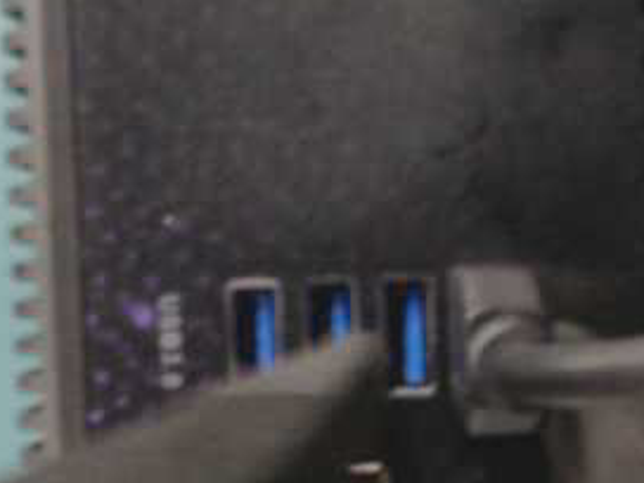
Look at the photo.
camera range to pixel (x=195, y=98) (meters)	0.156
pixel (x=50, y=316) z distance from camera (meters)	0.157
pixel (x=432, y=86) camera depth (meters)	0.155
